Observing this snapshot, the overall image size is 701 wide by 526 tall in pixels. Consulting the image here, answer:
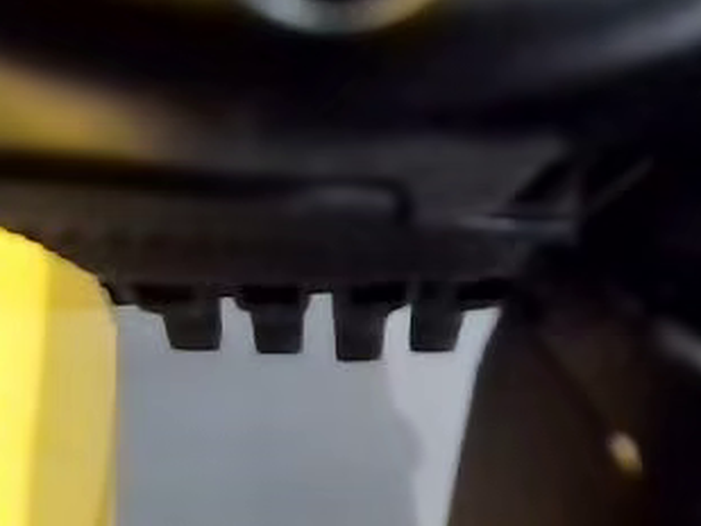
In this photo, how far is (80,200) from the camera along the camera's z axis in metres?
0.057

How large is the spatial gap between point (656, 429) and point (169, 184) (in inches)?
1.59

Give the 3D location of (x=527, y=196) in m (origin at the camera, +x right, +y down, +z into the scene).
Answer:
(0.014, -0.005, 0.058)

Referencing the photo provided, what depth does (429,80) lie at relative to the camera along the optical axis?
0.158ft

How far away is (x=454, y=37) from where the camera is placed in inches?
1.86

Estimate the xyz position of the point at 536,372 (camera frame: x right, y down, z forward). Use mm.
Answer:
(17, 10, 60)

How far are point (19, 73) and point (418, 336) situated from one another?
84 mm

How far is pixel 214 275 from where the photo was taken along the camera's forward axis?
8.1 cm

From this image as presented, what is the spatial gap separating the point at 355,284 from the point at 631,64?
0.045 m

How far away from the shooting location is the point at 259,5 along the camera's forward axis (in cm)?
4.6

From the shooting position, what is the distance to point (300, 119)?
0.050 metres

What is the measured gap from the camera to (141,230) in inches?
2.46

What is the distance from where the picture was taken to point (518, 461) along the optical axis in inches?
2.35

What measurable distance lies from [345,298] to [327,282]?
18mm

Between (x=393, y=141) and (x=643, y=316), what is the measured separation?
22mm

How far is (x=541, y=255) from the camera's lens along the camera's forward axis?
0.066 meters

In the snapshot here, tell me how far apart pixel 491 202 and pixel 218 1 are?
2.6 cm

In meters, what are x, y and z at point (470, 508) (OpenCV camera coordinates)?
(0.012, 0.025, 0.066)
